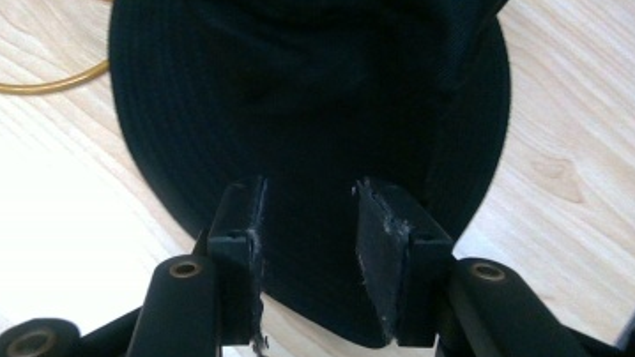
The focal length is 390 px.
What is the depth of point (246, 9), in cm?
12.5
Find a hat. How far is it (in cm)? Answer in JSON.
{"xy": [253, 62], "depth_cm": 13.8}
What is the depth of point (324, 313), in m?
0.206
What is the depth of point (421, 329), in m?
0.079
